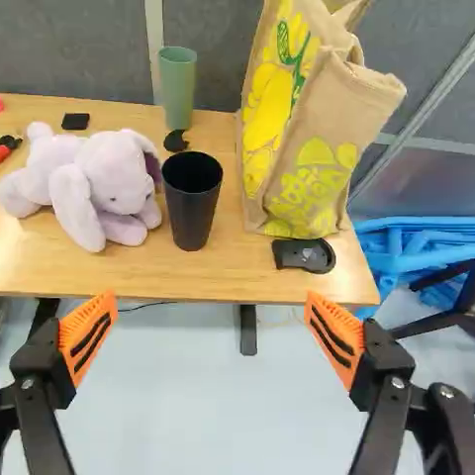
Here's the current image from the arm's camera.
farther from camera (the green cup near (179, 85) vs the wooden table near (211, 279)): green cup
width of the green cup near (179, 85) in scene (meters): 0.078
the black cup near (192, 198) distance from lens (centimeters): 31.7
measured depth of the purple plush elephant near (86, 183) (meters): 0.328
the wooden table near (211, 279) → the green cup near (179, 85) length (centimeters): 46.0
